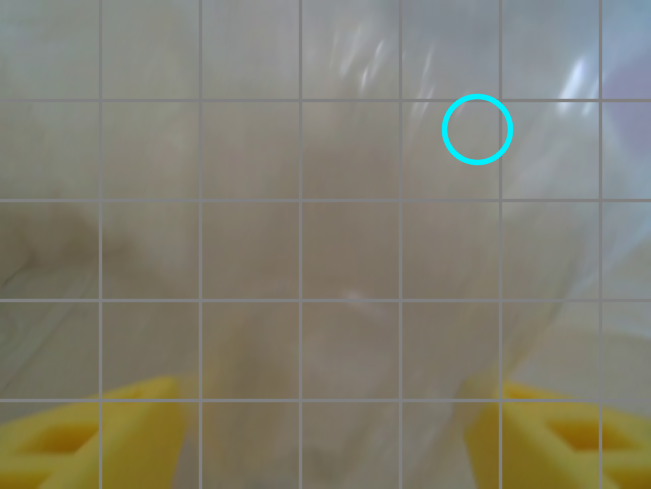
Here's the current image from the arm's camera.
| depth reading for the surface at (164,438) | 8cm |
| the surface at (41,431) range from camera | 7cm |
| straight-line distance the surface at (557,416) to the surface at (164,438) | 8cm |
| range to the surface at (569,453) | 6cm |
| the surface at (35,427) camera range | 7cm |
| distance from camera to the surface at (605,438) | 7cm |
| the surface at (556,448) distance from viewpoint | 6cm |
